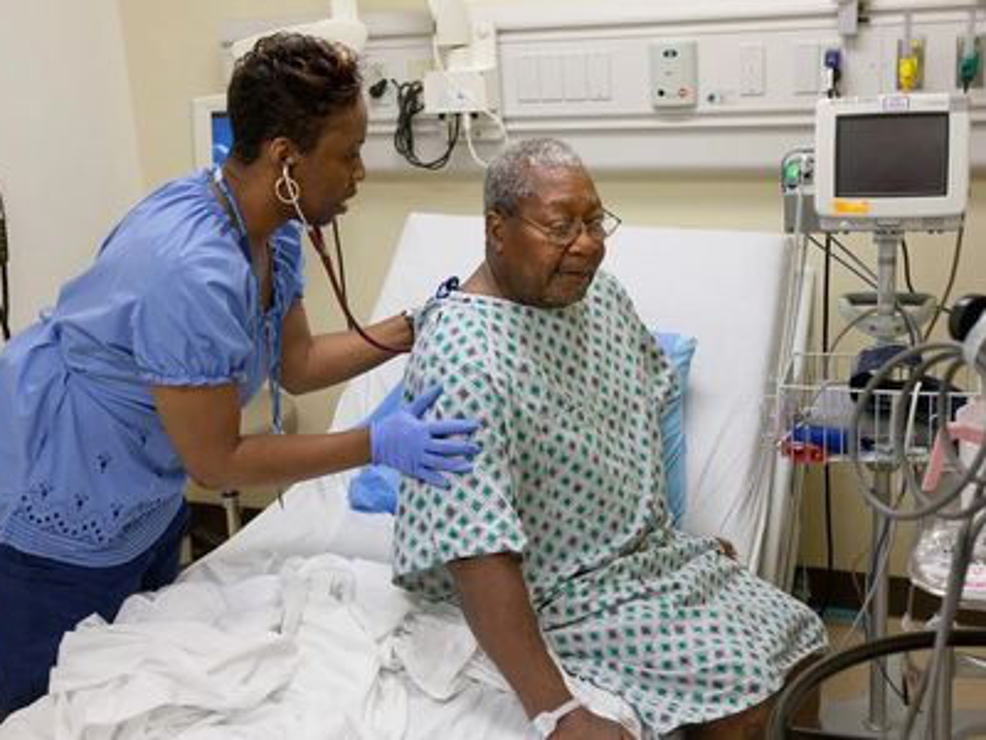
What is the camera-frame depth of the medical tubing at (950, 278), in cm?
244.3
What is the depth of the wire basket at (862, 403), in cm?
188.1
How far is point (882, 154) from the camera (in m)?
1.94
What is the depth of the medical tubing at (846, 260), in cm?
253.7
